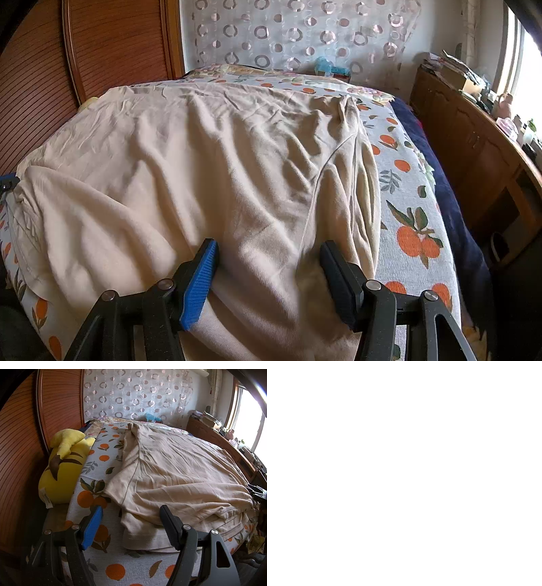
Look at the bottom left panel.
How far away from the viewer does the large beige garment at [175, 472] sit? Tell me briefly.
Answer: The camera is 16.8 centimetres from the large beige garment at [175, 472].
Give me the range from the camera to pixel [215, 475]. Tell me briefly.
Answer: The depth is 20.1 centimetres.
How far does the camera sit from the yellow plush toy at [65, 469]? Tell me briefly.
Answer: That's 27.6 centimetres.
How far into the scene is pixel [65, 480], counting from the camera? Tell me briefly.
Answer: 26.5 centimetres or so.
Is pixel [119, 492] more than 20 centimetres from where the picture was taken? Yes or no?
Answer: No
